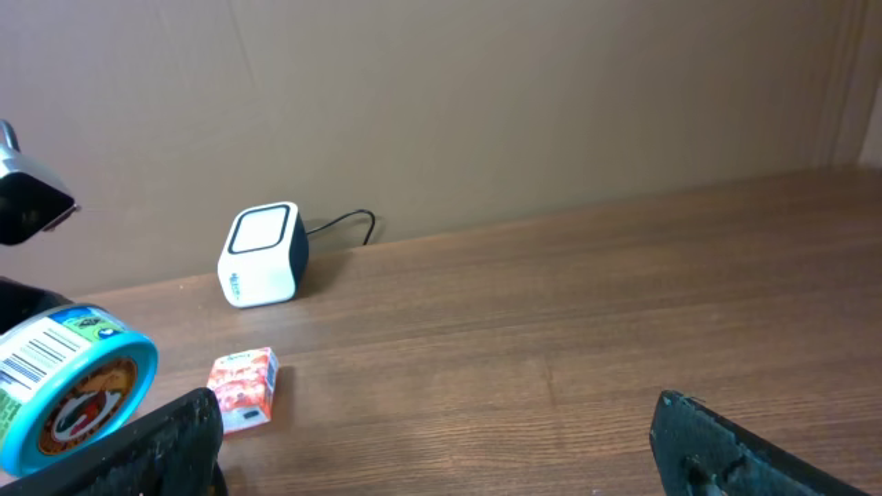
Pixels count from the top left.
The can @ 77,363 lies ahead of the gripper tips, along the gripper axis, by 7.7 cm.
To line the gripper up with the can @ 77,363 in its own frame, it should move 15.2 cm to the left and 5.2 cm down.
